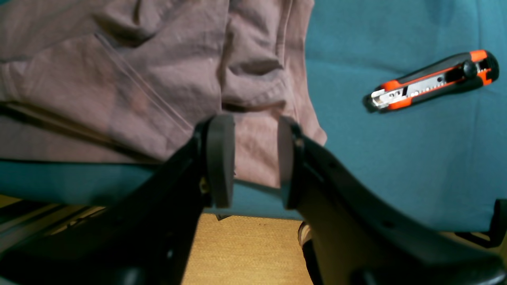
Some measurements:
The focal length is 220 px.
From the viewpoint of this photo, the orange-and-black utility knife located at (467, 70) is 23 cm away.
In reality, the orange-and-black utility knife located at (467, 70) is 3 cm wide.
